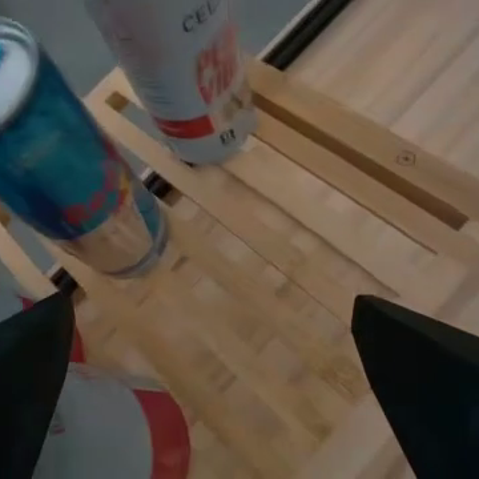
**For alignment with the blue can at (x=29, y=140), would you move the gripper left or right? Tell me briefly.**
Should be left.

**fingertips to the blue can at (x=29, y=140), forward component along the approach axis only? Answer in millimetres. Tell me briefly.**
Approx. 39 mm.

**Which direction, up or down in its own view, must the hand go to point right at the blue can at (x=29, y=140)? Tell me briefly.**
Up.

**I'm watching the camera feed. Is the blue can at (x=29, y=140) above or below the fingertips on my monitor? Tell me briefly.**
In the picture, the blue can at (x=29, y=140) is above the fingertips.

